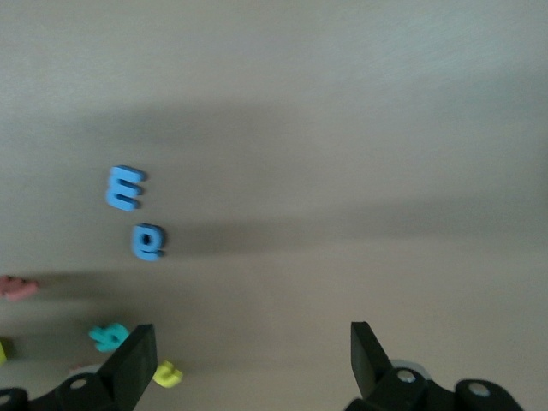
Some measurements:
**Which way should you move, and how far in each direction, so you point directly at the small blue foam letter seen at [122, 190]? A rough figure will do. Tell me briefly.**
Roughly 12 centimeters left and 6 centimeters up.

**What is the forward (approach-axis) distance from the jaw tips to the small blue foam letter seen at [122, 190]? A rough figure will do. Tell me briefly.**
Around 13 centimeters forward.

